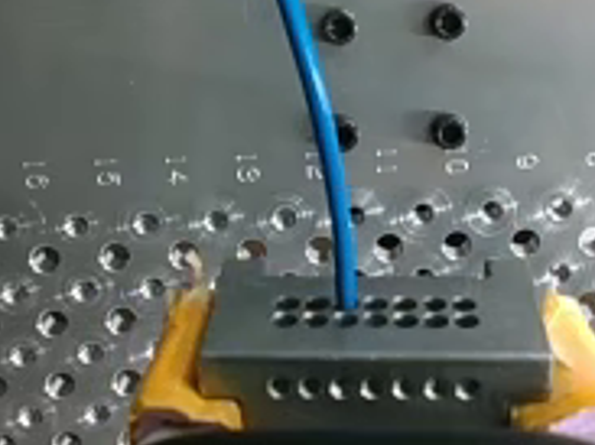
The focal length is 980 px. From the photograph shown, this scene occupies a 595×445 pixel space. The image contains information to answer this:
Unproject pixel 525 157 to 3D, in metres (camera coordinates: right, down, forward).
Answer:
(0.065, -0.019, 0.275)

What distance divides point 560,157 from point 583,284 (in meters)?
0.040

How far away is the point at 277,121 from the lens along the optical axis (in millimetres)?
275

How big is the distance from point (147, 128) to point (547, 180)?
115 mm

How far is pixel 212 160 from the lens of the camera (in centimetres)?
28.0

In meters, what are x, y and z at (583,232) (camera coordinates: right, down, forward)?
(0.085, 0.003, 0.286)

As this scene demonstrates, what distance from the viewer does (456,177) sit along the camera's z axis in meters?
0.278

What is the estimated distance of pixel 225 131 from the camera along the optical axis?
0.277 meters

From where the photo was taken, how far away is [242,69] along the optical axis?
27.1 cm

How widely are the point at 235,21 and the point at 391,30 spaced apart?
0.140 ft

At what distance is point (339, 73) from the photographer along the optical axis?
0.270 m

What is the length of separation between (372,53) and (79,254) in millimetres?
103

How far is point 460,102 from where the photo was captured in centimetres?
27.1

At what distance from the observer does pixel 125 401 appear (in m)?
0.304
